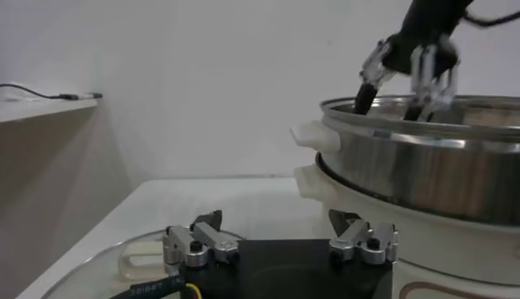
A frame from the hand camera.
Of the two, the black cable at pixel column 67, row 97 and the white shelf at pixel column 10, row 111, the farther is the black cable.
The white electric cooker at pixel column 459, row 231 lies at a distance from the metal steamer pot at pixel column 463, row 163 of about 5.5 cm.
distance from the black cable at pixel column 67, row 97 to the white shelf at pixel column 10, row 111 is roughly 15.3 cm
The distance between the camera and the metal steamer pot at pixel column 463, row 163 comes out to 19.2 cm.
